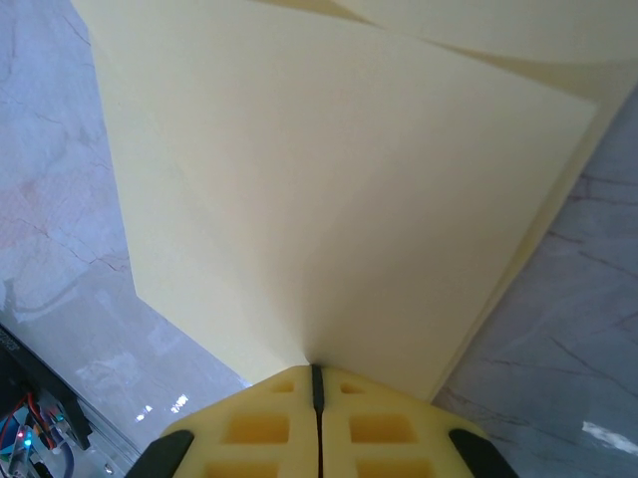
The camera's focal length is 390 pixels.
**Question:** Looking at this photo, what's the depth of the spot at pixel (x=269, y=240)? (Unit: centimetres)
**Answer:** ~8.3 cm

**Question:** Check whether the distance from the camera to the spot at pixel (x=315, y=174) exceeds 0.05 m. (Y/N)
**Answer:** Y

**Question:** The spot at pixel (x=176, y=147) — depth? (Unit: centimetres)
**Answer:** ~8.7 cm

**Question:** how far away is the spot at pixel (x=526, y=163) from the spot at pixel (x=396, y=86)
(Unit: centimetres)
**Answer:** ~2.0 cm

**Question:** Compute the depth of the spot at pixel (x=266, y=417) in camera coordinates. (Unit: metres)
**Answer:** ~0.069 m

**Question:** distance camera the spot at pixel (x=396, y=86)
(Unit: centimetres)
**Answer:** ~5.3 cm

